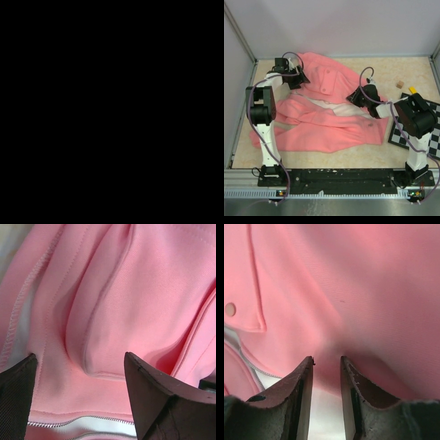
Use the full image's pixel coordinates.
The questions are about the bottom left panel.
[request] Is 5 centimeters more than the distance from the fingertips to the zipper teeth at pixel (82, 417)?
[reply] No.
